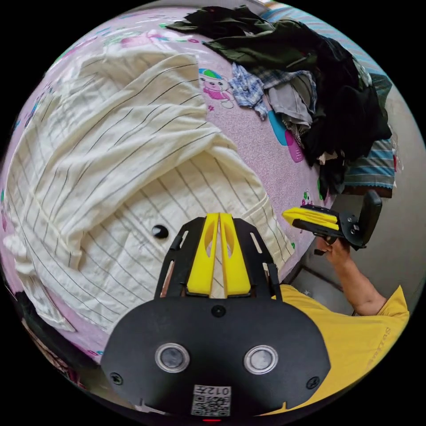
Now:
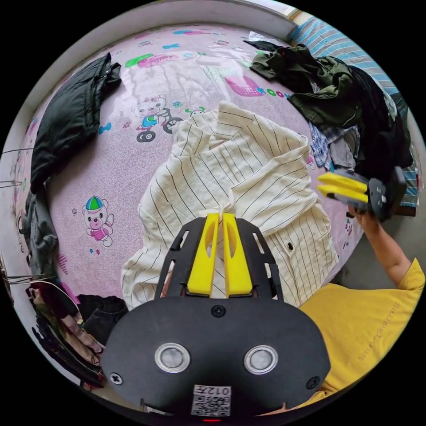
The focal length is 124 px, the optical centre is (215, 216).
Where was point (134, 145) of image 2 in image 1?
out of view
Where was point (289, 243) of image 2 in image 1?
[159, 224]
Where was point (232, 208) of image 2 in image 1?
[58, 171]
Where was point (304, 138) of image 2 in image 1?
[187, 53]
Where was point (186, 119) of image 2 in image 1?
out of view
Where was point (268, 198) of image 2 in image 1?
[106, 144]
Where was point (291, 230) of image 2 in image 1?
[164, 198]
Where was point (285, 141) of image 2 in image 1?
[145, 61]
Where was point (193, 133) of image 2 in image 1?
out of view
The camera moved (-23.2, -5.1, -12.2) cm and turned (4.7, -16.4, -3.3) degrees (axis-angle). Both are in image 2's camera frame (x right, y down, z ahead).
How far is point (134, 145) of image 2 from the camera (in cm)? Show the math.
Match in image 1: out of view, so can't triangulate
Depth by eye ≈ 23.0 cm
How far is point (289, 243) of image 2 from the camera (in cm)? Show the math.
Match in image 1: (159, 224)
Lens distortion: too large to triangulate
Depth by eye ≈ 30.1 cm
